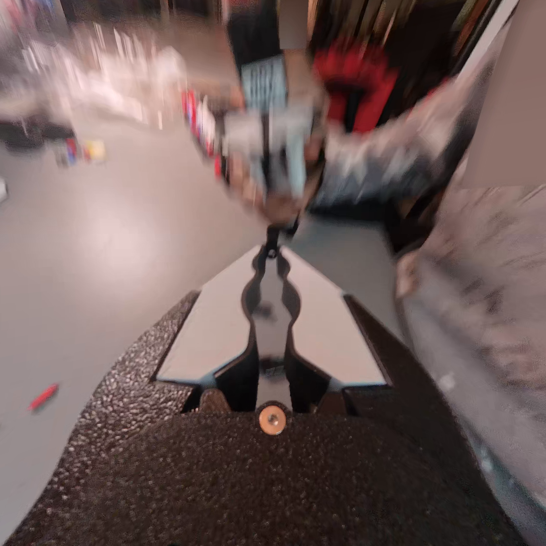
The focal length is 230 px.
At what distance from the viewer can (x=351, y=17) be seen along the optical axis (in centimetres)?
362.9

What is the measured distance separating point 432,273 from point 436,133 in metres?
0.180

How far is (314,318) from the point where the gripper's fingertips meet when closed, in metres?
0.077

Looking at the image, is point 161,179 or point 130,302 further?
point 161,179

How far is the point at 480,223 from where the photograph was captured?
0.189 meters

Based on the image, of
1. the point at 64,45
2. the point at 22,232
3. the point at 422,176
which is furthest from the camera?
the point at 64,45

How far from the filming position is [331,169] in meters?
0.312

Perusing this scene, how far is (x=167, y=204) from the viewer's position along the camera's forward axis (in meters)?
0.310

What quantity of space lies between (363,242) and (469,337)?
17.6 centimetres

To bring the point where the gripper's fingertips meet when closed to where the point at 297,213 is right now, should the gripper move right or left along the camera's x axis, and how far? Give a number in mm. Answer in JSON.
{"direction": "right", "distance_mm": 24}

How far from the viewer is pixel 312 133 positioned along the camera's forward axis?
17.8 centimetres

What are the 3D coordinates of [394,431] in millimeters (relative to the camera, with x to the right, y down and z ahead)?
(28, 37, 53)

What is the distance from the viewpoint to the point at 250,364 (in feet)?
0.233

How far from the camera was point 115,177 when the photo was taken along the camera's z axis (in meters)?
0.329

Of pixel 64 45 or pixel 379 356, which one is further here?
pixel 64 45

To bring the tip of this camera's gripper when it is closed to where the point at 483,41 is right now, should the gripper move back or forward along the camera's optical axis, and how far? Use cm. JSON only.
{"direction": "forward", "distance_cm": 31.2}

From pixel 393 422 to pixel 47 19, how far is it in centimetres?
79.5

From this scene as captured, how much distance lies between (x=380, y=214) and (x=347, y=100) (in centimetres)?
85.6

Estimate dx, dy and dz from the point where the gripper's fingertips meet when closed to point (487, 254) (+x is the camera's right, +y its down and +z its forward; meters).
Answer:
(0.168, 0.000, 0.026)

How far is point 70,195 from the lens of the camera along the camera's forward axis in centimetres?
28.9

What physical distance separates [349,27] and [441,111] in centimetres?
504.0

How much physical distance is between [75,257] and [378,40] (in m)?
5.155

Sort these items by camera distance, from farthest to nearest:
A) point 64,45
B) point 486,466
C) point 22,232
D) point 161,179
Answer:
point 64,45 > point 161,179 > point 22,232 > point 486,466

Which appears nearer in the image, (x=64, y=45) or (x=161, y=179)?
(x=161, y=179)

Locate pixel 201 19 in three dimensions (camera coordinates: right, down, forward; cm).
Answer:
(-75.2, -265.2, 239.9)

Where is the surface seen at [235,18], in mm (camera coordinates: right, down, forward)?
(-30, -199, 179)

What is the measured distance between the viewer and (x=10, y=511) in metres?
0.128
